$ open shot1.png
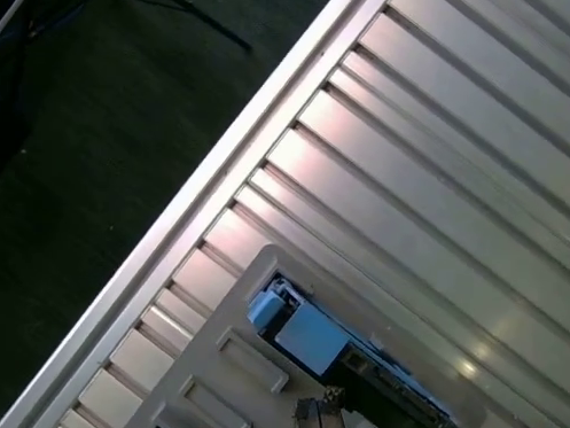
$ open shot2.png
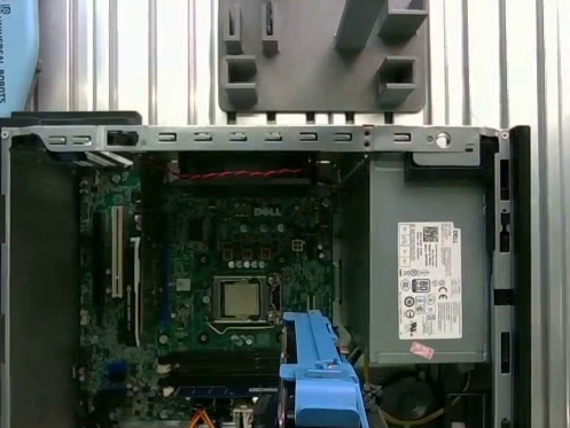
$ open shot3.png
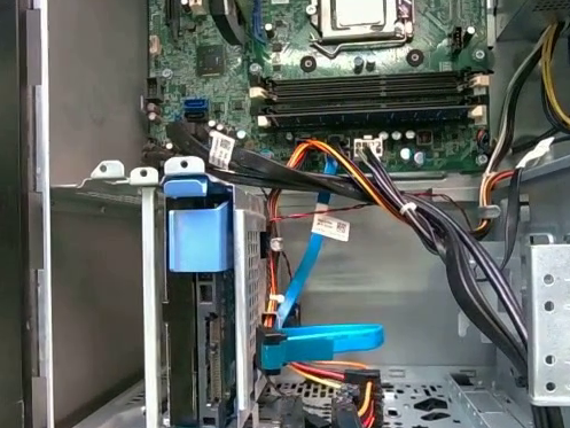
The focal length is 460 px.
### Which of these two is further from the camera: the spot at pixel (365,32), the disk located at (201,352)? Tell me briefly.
the spot at pixel (365,32)

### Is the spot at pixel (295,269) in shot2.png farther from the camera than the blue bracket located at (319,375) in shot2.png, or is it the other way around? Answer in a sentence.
The spot at pixel (295,269) in shot2.png is the farther one.

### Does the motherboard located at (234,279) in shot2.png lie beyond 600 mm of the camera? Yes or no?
No.

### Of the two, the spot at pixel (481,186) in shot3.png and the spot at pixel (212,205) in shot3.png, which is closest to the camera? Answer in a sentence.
The spot at pixel (212,205) in shot3.png is closer to the camera.

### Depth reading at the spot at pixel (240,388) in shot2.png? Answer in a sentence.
The spot at pixel (240,388) in shot2.png sits about 418 mm away.

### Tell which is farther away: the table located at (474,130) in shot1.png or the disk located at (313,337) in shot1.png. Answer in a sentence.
I'd go with the table.

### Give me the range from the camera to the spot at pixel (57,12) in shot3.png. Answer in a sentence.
It's about 242 mm away.

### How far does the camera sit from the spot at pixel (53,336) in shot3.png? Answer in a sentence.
The depth is 219 mm.

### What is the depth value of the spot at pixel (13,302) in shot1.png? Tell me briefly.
Depth: 1132 mm.

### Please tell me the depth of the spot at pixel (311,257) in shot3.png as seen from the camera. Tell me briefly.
Depth: 278 mm.

